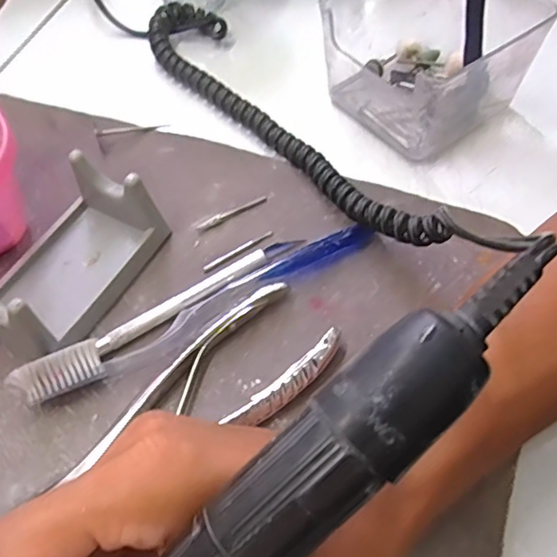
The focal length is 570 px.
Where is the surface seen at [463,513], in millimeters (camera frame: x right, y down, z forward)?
(75, 96, 223)

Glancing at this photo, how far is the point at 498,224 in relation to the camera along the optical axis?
0.31 meters

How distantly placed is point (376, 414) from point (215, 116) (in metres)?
0.29

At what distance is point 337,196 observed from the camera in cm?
30.7

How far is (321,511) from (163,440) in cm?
4.9

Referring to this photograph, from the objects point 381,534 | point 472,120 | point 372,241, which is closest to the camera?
point 381,534

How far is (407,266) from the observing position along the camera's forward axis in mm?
295

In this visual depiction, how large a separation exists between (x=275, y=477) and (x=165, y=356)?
0.492ft

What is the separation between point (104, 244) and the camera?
11.82 inches

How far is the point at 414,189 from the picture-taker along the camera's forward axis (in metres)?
0.34

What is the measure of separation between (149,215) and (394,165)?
0.15 m

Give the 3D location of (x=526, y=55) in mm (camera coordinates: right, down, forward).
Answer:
(134, -119, 319)

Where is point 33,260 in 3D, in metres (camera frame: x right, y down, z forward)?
(-0.128, -0.009, 0.300)

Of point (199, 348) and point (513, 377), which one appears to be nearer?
point (513, 377)

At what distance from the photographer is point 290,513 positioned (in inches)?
4.94

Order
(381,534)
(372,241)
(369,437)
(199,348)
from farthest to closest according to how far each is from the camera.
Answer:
1. (372,241)
2. (199,348)
3. (381,534)
4. (369,437)

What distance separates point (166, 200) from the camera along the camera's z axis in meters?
0.33

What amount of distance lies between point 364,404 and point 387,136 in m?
0.25

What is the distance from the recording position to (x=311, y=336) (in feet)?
0.89

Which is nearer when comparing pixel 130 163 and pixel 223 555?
pixel 223 555

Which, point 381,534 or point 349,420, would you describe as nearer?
point 349,420

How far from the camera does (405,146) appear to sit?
334mm

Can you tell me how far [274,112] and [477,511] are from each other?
0.28 meters
